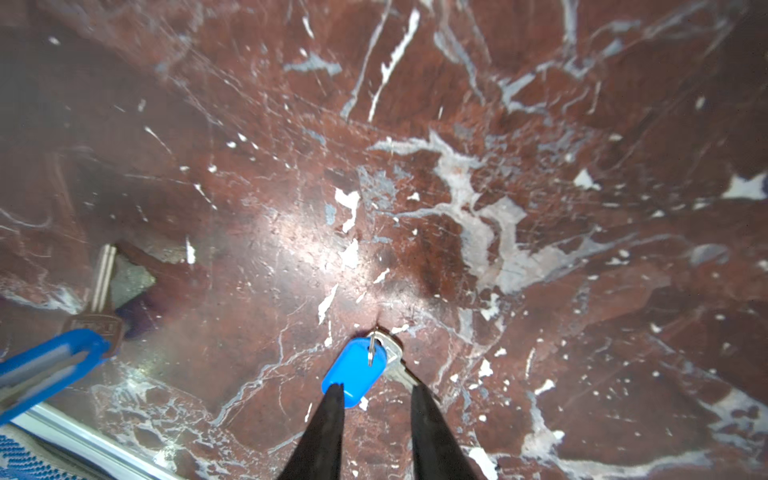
[request] Fingertips: closer than 0.018 meters to the key tag at <350, 372>?
(a) No
(b) Yes
[reply] a
